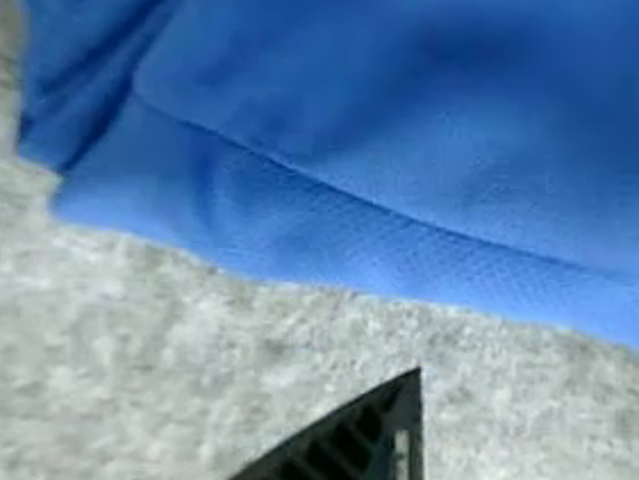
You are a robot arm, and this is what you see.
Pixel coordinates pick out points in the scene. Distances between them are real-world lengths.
How far would I have to move to get from the spot at pixel column 308, row 7 to the spot at pixel column 153, row 133 in a straight line?
0.031 metres
How far is the spot at pixel column 494, row 428 from where the picture was taken?
0.177 metres
Is the spot at pixel column 333, row 344 out past 0.1 metres from the camera? Yes or no?
yes
What's the camera's distance to the spot at pixel column 308, row 7?
0.166 metres
Tell me if the spot at pixel column 337, row 208 is nearer to the camera than 0.3 metres. Yes or no?
yes
What's the depth to the spot at pixel column 153, row 133?
0.168 metres
Let me know the depth of the spot at pixel column 180, row 73.
0.167 metres
